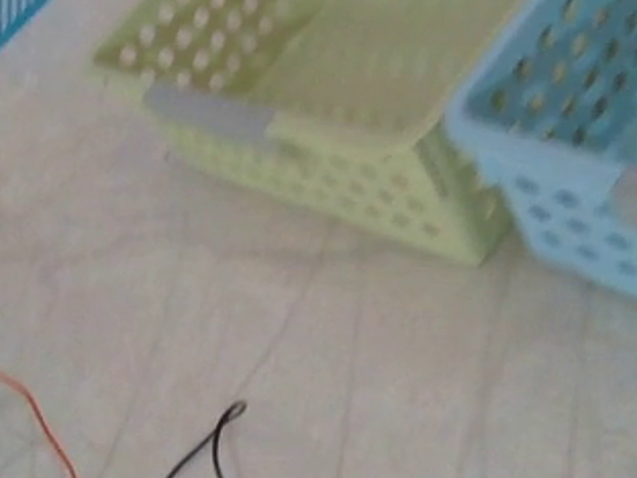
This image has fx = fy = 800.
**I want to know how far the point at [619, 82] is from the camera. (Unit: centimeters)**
The point at [619, 82] sits about 30.9 cm away.

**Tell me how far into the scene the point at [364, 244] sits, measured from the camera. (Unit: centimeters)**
Approximately 34.8 cm.

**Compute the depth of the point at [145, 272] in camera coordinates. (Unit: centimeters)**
It's roughly 40.1 cm from the lens.

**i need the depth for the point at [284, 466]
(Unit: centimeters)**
Somewhere near 29.7 cm.

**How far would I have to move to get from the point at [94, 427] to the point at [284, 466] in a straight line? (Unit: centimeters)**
Around 10.2 cm.

